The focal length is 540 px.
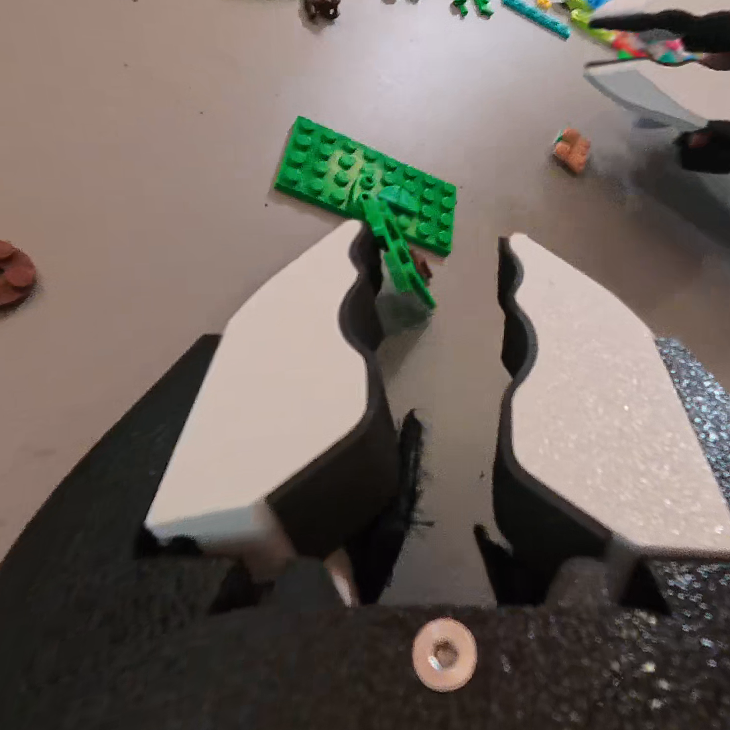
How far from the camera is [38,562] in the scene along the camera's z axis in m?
0.070

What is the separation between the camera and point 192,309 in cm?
14.9

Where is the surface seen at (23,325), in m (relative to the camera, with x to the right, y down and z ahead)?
(-0.075, -0.011, 0.133)

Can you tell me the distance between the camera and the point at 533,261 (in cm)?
10.7

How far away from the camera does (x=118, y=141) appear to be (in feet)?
0.508

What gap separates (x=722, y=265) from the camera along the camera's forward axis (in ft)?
0.873

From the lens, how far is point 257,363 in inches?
3.57

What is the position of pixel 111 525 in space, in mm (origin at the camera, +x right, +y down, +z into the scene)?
(-29, 17, 72)

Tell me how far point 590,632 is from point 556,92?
28.2cm

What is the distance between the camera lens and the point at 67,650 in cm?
6.2

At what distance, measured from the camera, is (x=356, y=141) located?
7.25 inches

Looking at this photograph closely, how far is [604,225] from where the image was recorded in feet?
0.772

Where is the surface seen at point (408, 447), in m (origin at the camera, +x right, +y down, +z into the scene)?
(0.013, 0.021, 0.158)
